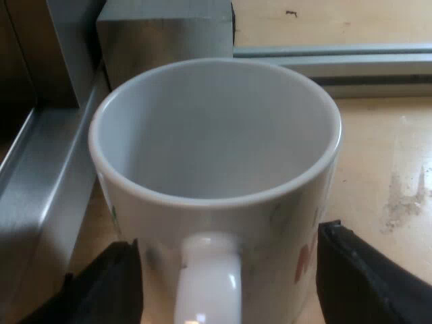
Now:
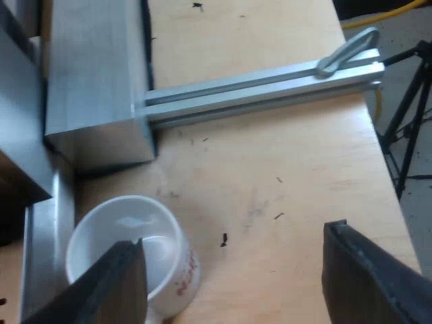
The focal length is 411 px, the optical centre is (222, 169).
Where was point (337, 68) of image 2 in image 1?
out of view
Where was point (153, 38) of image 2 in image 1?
[237, 30]
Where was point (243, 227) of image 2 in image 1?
[382, 224]
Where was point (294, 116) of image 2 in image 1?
out of view
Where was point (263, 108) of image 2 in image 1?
[391, 91]
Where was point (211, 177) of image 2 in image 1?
hidden
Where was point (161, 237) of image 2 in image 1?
hidden
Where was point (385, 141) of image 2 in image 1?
out of view
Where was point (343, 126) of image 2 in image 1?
out of view
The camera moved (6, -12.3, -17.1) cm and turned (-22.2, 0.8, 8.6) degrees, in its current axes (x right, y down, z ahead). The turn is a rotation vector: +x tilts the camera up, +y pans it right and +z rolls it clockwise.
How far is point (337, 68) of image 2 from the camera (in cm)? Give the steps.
Match in image 1: out of view, so can't triangulate
Estimated depth ≈ 41.4 cm
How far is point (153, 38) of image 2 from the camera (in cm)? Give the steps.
Match in image 1: (237, 30)
Lens distortion: small
Corrected for the turn = (237, 30) rotated by (22.2, -0.8, -8.6) degrees = (194, -187)
Parallax in y = -187 − 38 = -225 px
Pixels from centre = -187 − 169 = -356 px
Depth = (focal length × move down − pixels from centre × move ahead) ÷ parallax = (411 × (-12.3) − (-356) × (-17.1)) ÷ (-225) = (-5055.3 − 6087.6) ÷ (-225) = -11142.9 ÷ (-225) = 49.5 cm
